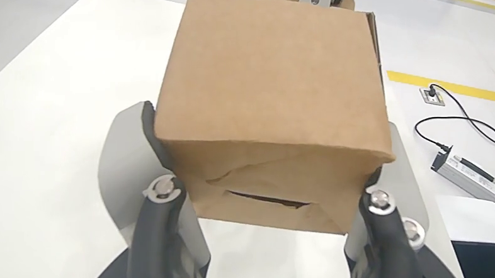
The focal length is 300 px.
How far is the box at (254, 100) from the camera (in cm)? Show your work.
Real span ≈ 7.9 cm
Opposite edges: (161, 87), (387, 120)
Apparent span = √((387 − 161)² + (120 − 87)²) = 228 px
Distance from the camera = focal length × real span ÷ apparent span = 300 × 7.9 ÷ 228 = 10.4 cm
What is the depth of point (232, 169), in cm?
10.6
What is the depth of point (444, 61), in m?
1.959
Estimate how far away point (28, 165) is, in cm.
30.6
